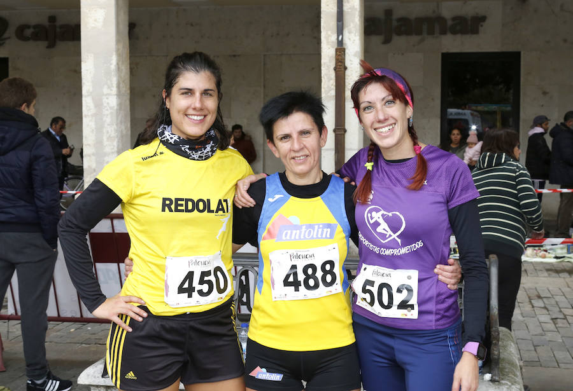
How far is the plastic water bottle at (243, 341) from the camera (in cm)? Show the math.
Edges: (247, 322), (244, 360)
Real size ~ 21.4 cm
Size in pixels = sqrt((247 - 244)**2 + (360 - 322)**2) = 38 px
Focal length ~ 620 px
Depth = focal length * real size / size in pixels = 620 * 21.4 / 38 = 349.2 cm
